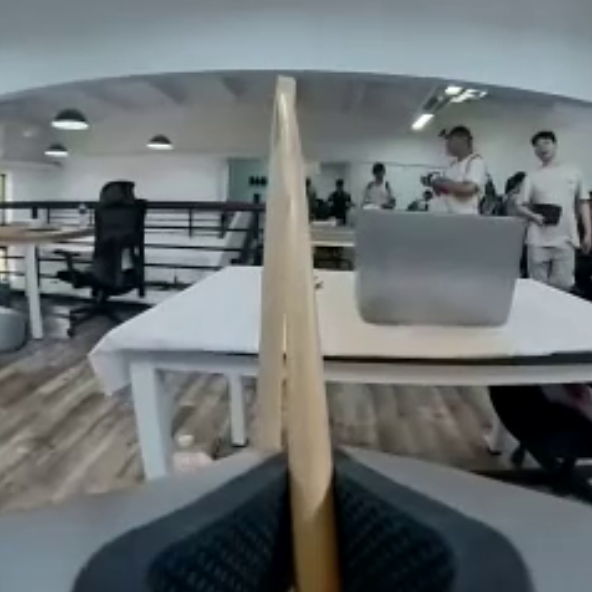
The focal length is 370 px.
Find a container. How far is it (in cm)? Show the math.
Pixel: (434, 262)
Edges: (354, 262), (521, 262)
Span in the image = 521 − 354 = 167 px
True span ≈ 37.6 cm
Depth = focal length × true span / span in the image = 370 × 37.6 / 167 = 83.3 cm
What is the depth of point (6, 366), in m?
2.048
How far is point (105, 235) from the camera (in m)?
2.670
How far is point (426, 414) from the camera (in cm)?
188.9
